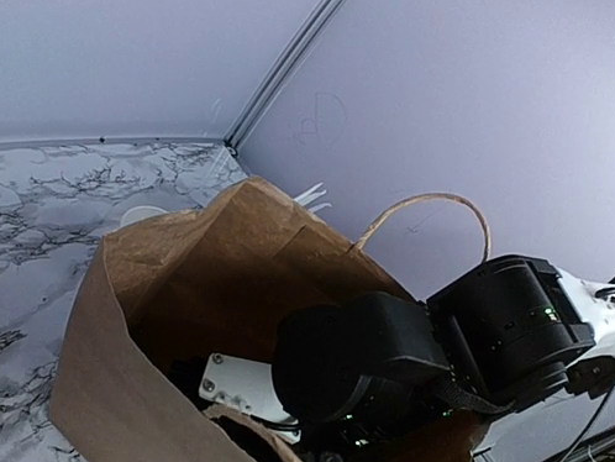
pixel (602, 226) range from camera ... 56.9 cm
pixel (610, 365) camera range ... 32.4 cm
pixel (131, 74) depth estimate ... 65.2 cm
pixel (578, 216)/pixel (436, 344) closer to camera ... pixel (436, 344)
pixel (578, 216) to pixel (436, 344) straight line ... 56.2 cm
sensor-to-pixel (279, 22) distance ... 77.7 cm
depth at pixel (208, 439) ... 18.2 cm
